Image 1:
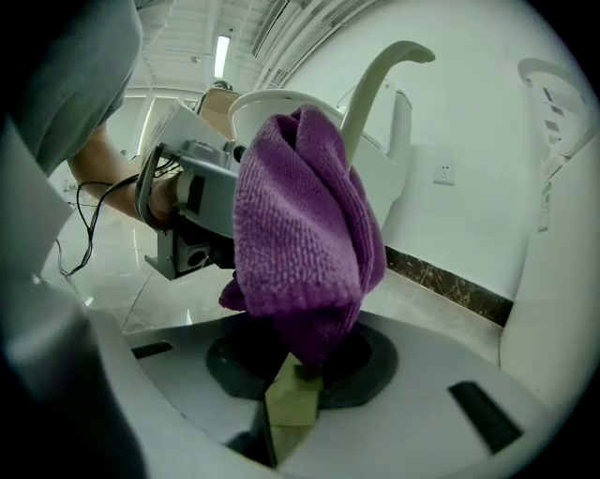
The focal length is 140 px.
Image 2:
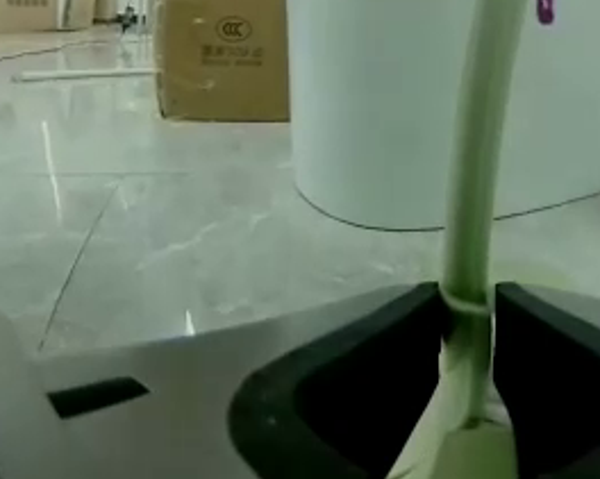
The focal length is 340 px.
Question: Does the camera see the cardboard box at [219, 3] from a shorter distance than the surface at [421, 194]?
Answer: nope

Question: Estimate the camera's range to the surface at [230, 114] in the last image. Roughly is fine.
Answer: ~26 in

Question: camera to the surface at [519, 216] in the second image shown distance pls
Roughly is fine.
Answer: ~15 in

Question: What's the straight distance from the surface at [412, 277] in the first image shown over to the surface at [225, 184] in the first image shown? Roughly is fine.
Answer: ~26 in

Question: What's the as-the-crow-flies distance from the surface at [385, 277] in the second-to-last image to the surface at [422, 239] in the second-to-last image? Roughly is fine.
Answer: ~9 in

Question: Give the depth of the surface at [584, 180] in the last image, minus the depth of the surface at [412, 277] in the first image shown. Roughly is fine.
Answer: -5 in

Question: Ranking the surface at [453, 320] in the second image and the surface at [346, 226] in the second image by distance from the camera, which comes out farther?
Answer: the surface at [346, 226] in the second image

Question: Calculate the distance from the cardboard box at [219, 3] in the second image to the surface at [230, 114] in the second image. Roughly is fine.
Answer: ~8 in

